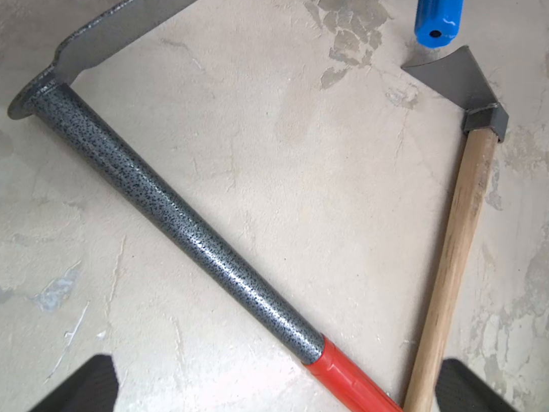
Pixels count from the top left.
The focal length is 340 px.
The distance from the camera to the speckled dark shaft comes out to 17.0 centimetres.
